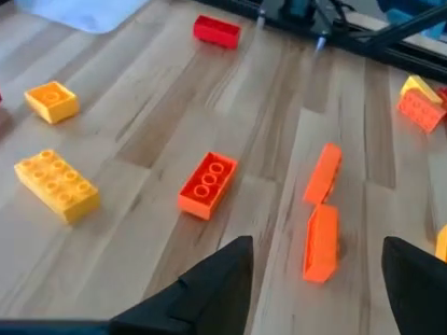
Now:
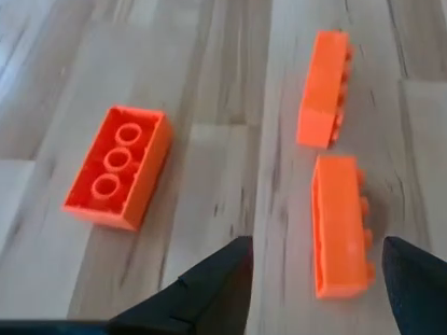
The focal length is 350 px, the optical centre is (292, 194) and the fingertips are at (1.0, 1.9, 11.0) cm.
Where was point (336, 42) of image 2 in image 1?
[336, 150]
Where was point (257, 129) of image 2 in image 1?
[282, 186]
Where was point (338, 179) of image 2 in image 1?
[327, 218]
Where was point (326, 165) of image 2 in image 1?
[322, 209]
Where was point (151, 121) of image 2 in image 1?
[229, 165]
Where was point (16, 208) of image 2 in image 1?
[137, 192]
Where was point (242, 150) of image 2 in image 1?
[272, 195]
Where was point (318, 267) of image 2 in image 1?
[306, 263]
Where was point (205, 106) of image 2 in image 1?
[253, 166]
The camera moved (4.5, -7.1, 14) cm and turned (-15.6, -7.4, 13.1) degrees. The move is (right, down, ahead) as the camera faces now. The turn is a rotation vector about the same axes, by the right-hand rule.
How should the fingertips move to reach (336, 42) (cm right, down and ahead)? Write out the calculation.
Match in image 1: (336, 150)
Lens distortion: small
Without the rotation = (336, 150) rotated by (15.6, 7.4, -13.1) degrees = (364, 30)
Shift in x = 364 − 336 = 28 px
Pixels from centre = 364 − 292 = 72 px
Depth = (focal length × move right − pixels from centre × move ahead) ÷ shift = (350 × 4.5 − 72 × 14) ÷ 28 = (1575 − 1008) ÷ 28 = 567 ÷ 28 = 20.2 cm
Right of the camera = (x − centre x) × depth ÷ focal length = (336 − 292) × 20.2 ÷ 350 = 2.5 cm
Down from the camera = (y − centre y) × depth ÷ focal length = (42 − 194) × 20.2 ÷ 350 = -8.8 cm
From the fingertips = (right, down, depth) − fingertips = (2.5, -8.8, 20.2) − (1.0, 1.9, 11.0) = (1.5, -10.7, 9.2) cm
Would closing now pinch that exact spot? no
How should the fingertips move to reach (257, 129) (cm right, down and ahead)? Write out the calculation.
Match in image 1: (282, 186)
Lens distortion: small
Without the rotation = (282, 186) rotated by (15.6, 7.4, -13.1) degrees = (315, 85)
Shift in x = 315 − 257 = 58 px
Pixels from centre = 315 − 292 = 23 px
Depth = (focal length × move right − pixels from centre × move ahead) ÷ shift = (350 × 4.5 − 23 × 14) ÷ 58 = (1575 − 322) ÷ 58 = 1253 ÷ 58 = 21.6 cm
Right of the camera = (x − centre x) × depth ÷ focal length = (257 − 292) × 21.6 ÷ 350 = -2.2 cm
Down from the camera = (y − centre y) × depth ÷ focal length = (129 − 194) × 21.6 ÷ 350 = -4.0 cm
From the fingertips = (right, down, depth) − fingertips = (-2.2, -4.0, 21.6) − (1.0, 1.9, 11.0) = (-3.2, -5.9, 10.6) cm
Would closing now pinch that exact spot? no
